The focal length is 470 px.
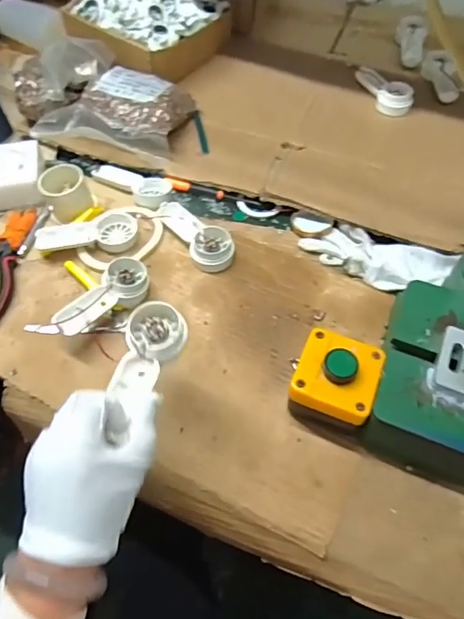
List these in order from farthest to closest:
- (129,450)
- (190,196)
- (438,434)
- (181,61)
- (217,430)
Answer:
1. (181,61)
2. (190,196)
3. (217,430)
4. (438,434)
5. (129,450)

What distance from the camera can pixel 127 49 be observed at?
642 mm

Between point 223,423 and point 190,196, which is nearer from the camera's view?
point 223,423

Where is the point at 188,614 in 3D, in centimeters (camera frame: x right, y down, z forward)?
(-4.6, 31.9, 49.3)

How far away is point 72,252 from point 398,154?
1.416 feet

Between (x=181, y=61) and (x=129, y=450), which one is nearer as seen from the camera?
(x=129, y=450)

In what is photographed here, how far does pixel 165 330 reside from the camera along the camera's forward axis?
1.224 ft

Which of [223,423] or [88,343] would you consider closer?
[223,423]

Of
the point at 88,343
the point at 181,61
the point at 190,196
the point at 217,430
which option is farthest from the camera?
the point at 181,61

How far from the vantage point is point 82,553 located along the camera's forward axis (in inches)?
12.20

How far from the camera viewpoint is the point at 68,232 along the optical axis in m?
0.543

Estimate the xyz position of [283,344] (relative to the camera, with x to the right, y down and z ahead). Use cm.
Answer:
(5.2, 3.6, 47.8)

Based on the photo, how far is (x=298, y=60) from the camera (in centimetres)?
75.9

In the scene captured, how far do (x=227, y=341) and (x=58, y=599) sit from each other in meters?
0.257

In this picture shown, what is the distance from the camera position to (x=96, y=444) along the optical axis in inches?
12.24

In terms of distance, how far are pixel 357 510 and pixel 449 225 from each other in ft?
1.079

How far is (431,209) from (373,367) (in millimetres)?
245

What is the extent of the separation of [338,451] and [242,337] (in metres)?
0.143

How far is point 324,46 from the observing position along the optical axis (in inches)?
32.05

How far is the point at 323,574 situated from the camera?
0.373 metres

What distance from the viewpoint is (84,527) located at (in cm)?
30.9

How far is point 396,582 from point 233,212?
1.375ft

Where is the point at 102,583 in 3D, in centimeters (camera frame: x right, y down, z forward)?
(-9.1, 19.3, 33.1)
